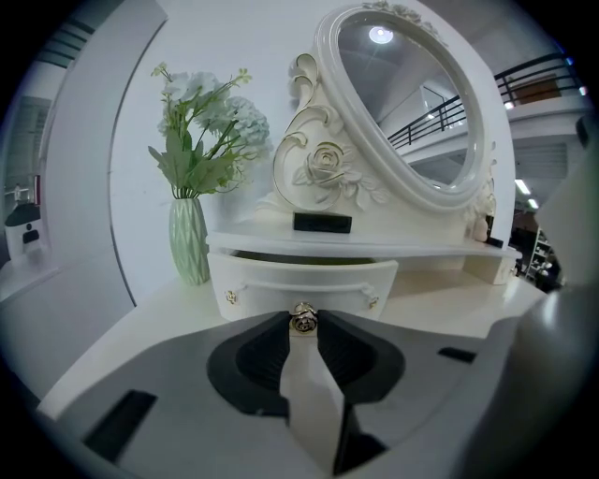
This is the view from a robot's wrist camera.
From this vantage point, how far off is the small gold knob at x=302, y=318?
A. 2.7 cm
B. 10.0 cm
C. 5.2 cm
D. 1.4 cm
B.
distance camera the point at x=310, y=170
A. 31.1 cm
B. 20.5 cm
B.
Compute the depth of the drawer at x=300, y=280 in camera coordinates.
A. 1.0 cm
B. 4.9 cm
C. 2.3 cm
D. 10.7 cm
D.
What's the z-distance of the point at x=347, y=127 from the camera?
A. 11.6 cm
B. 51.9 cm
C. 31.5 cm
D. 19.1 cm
D.
